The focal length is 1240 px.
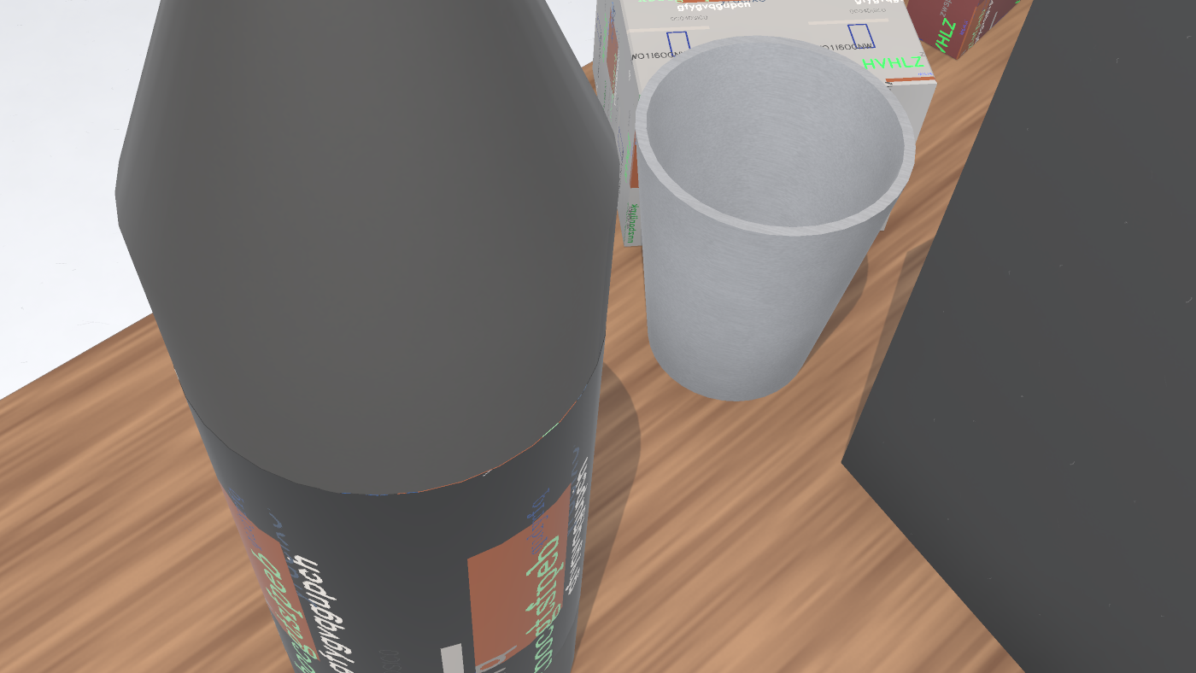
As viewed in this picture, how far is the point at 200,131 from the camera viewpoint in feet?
0.512

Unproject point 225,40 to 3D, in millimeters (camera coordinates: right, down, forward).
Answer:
(-45, -35, 148)

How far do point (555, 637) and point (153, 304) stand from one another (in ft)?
0.461

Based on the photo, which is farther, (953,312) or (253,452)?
(953,312)

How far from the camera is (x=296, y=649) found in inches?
10.79

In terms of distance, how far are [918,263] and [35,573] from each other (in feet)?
0.967

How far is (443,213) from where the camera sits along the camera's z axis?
160 millimetres

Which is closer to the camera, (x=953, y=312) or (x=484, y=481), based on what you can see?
(x=484, y=481)

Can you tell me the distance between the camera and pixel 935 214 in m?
0.442

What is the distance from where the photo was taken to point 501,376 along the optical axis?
181 mm

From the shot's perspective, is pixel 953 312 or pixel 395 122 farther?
pixel 953 312

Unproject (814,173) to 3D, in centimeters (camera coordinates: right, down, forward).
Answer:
(6.6, -4.9, 37.6)

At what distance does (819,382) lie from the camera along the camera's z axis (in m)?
0.397

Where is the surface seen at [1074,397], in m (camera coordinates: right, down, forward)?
(0.106, 0.014, 0.277)

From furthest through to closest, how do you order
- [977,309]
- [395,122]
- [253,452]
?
[977,309], [253,452], [395,122]

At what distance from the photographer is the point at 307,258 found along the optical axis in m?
0.159

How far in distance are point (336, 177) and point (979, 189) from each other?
0.168 m

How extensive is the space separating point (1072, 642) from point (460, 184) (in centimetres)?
23.3

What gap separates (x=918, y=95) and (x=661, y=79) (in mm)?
92

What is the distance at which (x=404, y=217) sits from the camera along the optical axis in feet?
0.518

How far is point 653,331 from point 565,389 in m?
0.188

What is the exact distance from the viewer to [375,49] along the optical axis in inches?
5.76

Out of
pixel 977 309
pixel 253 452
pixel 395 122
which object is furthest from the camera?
pixel 977 309
